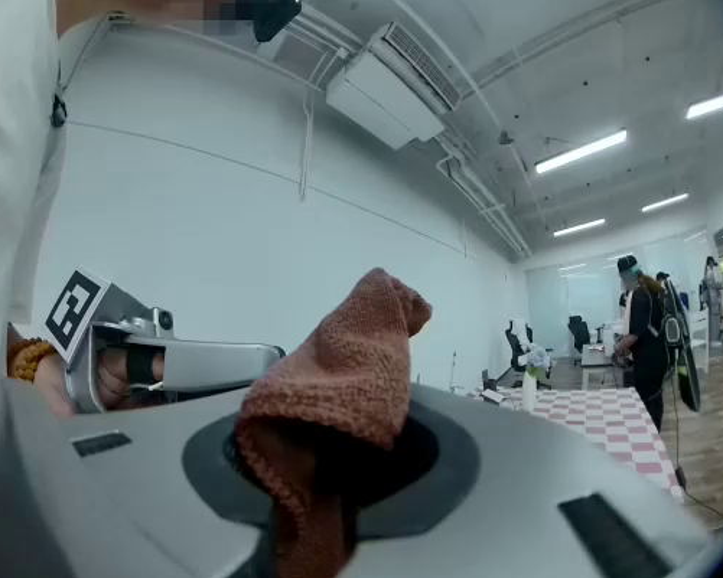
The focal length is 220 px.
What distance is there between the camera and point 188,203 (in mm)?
825

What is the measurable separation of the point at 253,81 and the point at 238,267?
4.588 ft

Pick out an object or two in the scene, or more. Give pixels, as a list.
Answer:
- cloth (339, 399)

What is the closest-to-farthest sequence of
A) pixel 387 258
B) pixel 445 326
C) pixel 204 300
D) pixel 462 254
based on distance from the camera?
pixel 204 300 → pixel 387 258 → pixel 445 326 → pixel 462 254

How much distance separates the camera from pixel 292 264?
1196mm

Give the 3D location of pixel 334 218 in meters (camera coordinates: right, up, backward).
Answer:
(-0.184, 0.482, -1.422)

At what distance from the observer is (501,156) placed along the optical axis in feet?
8.893

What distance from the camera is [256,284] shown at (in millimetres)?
1051

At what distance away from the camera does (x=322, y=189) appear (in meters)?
1.375

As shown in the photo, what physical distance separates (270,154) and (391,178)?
1186mm

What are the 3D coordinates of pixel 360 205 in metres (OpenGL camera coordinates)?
(-0.004, 0.644, -1.598)

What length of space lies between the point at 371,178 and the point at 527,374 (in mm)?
1739

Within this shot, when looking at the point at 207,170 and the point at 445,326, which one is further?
the point at 445,326

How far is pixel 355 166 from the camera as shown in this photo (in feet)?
5.278

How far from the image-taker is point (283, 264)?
3.805ft

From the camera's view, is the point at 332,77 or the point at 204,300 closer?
the point at 204,300

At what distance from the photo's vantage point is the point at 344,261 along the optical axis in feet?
4.745

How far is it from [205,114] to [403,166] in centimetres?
186.4
